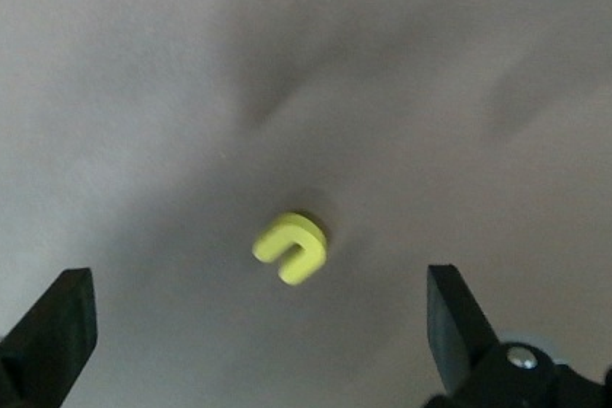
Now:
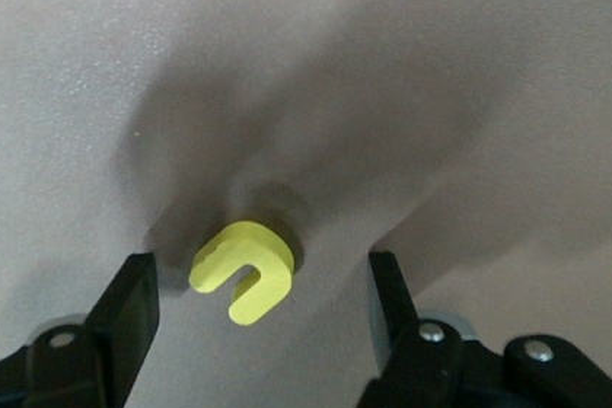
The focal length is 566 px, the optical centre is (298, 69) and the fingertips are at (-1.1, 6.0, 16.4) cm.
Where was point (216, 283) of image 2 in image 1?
[271, 254]
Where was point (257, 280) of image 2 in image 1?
[300, 254]
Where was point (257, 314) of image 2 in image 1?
[301, 277]
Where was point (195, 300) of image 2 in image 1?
[254, 267]
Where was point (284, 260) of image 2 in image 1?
[320, 241]
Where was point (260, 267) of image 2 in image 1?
[303, 244]
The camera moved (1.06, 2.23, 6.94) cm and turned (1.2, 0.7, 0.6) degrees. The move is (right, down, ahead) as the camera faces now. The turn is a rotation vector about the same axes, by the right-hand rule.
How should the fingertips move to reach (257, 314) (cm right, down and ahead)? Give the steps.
In image 1: (301, 277)
Lens distortion: small
Without the rotation = (301, 277) rotated by (-1.2, -0.7, -0.6) degrees = (296, 291)
Parallax in x = 296 - 257 = 39 px
Pixels from centre = 296 - 298 = -2 px
Depth = (focal length × move right - pixels from centre × move ahead) / parallax = (566 × 1.06 - (-2) × 6.94) / 39 = (599.96 - (-13.88)) / 39 = 613.84 / 39 = 15.7 cm
Right of the camera = (x - centre x) × depth / focal length = (257 - 298) × 15.7 / 566 = -1.1 cm
Down from the camera = (y - centre y) × depth / focal length = (314 - 69) × 15.7 / 566 = 6.8 cm
Offset = (right, down, depth) - fingertips = (-1.1, 6.8, 15.7) - (-1.1, 6.0, 16.4) = (0.0, 0.8, -0.7) cm
Between the fingers? yes
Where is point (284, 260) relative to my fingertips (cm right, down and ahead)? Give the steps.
In image 1: (320, 241)
Lens distortion: small
Without the rotation = (320, 241) rotated by (-1.2, -0.7, -0.6) degrees = (315, 254)
Parallax in x = 315 - 284 = 31 px
Pixels from centre = 315 - 298 = 17 px
Depth = (focal length × move right - pixels from centre × move ahead) / parallax = (566 × 1.06 - 17 × 6.94) / 31 = (599.96 - 117.98) / 31 = 481.98 / 31 = 15.5 cm
Right of the camera = (x - centre x) × depth / focal length = (284 - 298) × 15.5 / 566 = -0.4 cm
Down from the camera = (y - centre y) × depth / focal length = (260 - 69) × 15.5 / 566 = 5.2 cm
Offset = (right, down, depth) - fingertips = (-0.4, 5.2, 15.5) - (-1.1, 6.0, 16.4) = (0.7, -0.8, -0.9) cm
Between the fingers? yes
